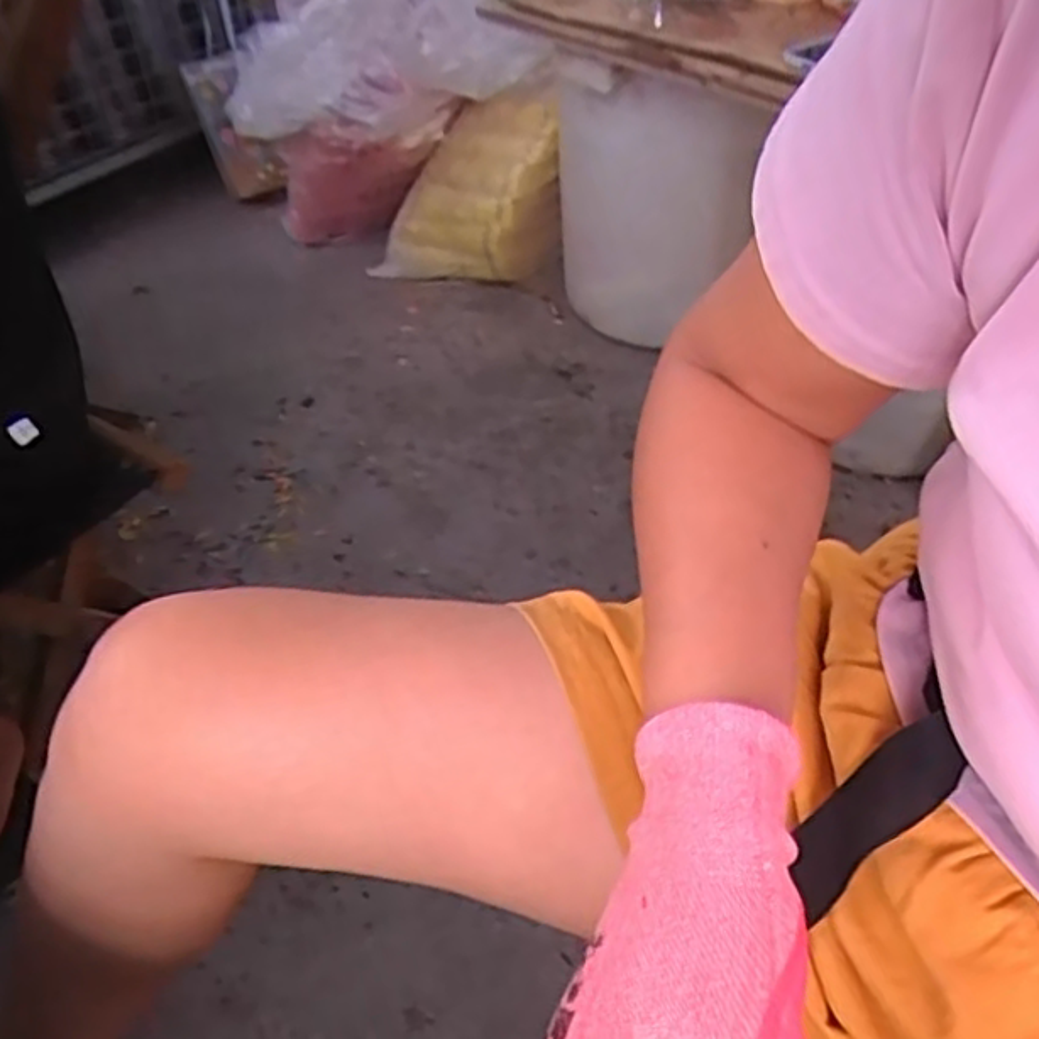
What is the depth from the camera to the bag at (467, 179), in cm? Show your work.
Opposite edges: (509, 91), (509, 283)
Actual span across the line of sight ≈ 30.2 cm
Span in pixels = 283 − 91 = 192 px
Focal length ≈ 960 px
Depth = focal length × actual span / span in pixels = 960 × 30.2 / 192 = 151.0 cm
